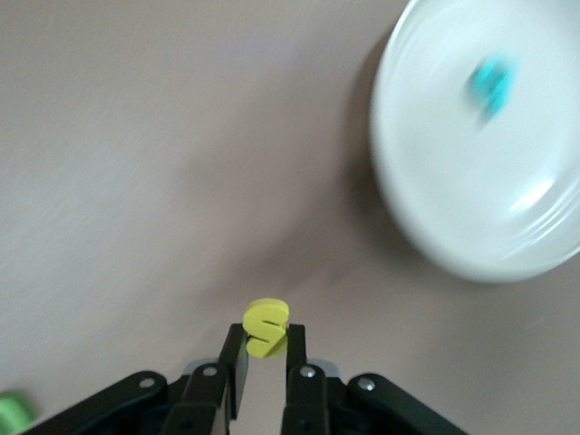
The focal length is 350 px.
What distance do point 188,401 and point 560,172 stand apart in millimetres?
278

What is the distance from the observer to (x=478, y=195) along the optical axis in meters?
0.236

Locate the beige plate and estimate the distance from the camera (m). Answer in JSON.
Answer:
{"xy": [434, 217], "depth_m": 0.230}

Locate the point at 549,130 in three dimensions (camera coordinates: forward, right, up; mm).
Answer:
(241, 179, 62)

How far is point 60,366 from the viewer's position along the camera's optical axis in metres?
0.205

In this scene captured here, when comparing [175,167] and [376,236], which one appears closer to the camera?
[175,167]

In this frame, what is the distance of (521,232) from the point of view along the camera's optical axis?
9.60 inches

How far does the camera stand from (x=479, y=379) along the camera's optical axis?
0.267 meters

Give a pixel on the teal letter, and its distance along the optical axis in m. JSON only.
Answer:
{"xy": [493, 82], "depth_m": 0.223}

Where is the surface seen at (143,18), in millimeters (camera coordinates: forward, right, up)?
(189, -81, 109)

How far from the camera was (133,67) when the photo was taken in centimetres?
19.1

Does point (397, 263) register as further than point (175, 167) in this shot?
Yes

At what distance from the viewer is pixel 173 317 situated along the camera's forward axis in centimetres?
21.4

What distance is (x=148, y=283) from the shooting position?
0.683 ft

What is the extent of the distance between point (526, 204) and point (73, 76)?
0.295 m

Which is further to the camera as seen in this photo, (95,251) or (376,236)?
(376,236)

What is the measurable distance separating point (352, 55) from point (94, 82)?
148 mm

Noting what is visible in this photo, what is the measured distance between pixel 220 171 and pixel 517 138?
7.90 inches

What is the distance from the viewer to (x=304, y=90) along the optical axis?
0.688ft
